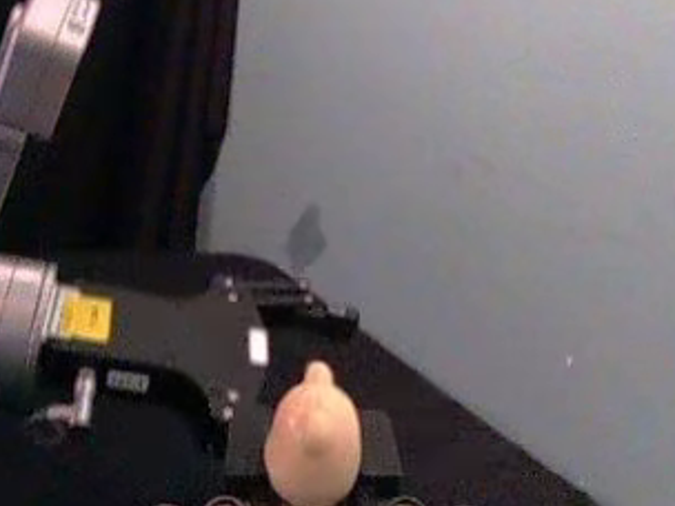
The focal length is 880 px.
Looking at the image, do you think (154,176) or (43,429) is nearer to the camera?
(43,429)

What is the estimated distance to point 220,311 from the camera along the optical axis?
16.04 inches

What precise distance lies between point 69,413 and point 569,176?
38.1 centimetres

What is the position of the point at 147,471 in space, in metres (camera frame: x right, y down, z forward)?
(-0.113, 0.129, 0.525)

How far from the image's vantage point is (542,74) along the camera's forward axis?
61.4 centimetres

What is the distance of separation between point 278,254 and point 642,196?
17.22 inches

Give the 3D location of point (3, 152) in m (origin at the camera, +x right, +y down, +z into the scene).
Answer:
(-0.118, -0.035, 0.299)

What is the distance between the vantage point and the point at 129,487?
508 millimetres

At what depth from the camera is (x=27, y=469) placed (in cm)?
50.5

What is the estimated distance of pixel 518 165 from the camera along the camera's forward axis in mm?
638

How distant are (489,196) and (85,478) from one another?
0.35m

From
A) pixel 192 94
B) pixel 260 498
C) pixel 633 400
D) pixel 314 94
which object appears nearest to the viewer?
pixel 260 498

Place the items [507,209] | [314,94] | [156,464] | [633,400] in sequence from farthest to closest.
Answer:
[314,94], [507,209], [633,400], [156,464]

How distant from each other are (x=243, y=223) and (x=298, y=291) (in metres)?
0.54

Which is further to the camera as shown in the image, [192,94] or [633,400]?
[192,94]

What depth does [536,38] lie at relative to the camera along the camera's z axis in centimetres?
61.7

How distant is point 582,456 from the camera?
604 millimetres

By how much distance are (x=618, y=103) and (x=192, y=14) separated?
1.744ft

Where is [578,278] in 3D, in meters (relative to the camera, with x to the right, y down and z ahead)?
(0.159, 0.016, 0.600)

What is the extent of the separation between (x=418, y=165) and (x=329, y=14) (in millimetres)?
195

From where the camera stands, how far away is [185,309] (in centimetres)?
40.1

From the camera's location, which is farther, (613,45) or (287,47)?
(287,47)

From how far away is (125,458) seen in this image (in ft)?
1.75
